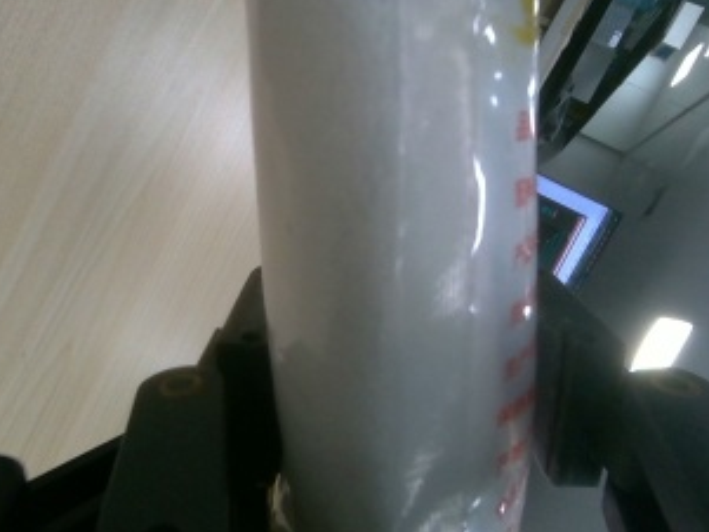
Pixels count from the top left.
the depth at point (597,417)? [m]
Approx. 0.076 meters.
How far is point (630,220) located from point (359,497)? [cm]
Approx. 499.6 centimeters.
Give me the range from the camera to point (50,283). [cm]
Approx. 24.2 centimeters.
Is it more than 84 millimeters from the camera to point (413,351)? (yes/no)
No.
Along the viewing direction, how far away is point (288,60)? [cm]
Approx. 6.1 centimeters.
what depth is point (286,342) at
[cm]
Approx. 7.1 centimeters.
